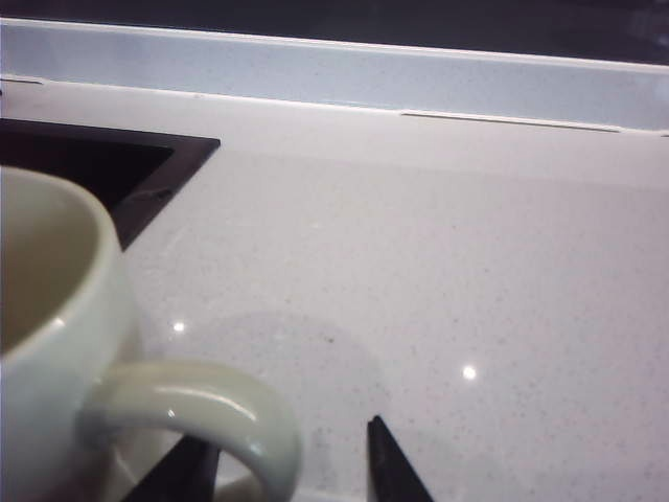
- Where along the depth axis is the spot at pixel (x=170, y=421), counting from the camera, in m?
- 0.08 m.
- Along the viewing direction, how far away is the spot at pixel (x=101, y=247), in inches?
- 4 in.
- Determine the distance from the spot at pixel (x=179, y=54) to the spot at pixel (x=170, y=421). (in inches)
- 17 in.
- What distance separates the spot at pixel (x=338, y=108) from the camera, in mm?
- 448 mm.
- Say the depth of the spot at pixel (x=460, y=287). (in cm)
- 24 cm.
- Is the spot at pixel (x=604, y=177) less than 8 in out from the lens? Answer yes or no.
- No.
